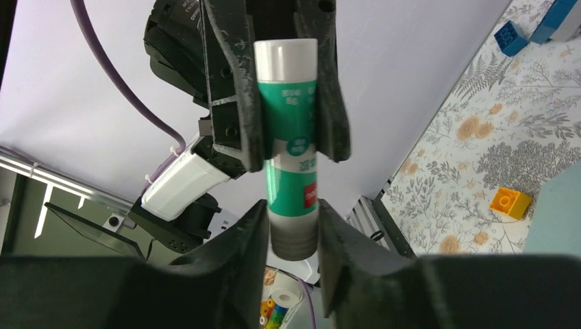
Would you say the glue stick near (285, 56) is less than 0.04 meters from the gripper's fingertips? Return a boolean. false
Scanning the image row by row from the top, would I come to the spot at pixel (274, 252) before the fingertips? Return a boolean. false
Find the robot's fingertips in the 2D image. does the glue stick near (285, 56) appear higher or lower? higher
